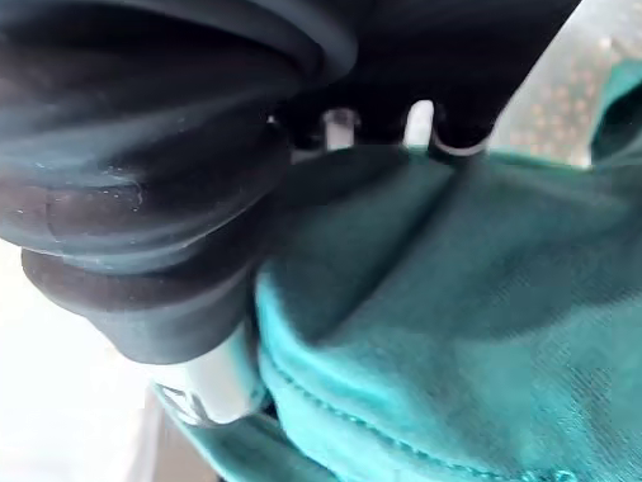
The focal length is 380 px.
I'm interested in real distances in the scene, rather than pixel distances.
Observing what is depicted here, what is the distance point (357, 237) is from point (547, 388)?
0.143ft

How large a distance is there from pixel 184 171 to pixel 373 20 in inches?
1.64

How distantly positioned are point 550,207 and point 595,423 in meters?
0.041

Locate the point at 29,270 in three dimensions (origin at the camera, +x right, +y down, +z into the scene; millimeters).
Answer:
(-52, 5, 67)

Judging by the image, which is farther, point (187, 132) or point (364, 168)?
point (364, 168)

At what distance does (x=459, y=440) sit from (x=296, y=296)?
3.9 cm

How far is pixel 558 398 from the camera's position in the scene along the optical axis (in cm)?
6.7

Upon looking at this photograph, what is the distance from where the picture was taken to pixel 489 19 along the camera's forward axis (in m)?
0.066

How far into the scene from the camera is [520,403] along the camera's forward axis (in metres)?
0.068

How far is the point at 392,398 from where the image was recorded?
6.9 centimetres

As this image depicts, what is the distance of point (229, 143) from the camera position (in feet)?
0.203

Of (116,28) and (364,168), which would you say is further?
(364,168)

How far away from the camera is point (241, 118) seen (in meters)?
0.060

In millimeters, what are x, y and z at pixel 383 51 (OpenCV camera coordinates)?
(12, -35, 71)

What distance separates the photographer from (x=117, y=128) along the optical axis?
49mm

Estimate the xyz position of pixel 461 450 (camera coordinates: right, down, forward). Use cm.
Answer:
(2.5, 3.7, 6.8)

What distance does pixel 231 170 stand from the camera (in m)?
0.062

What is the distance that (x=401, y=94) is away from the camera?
80mm

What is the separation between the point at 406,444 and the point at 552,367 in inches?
1.17

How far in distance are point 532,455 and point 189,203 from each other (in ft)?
0.234
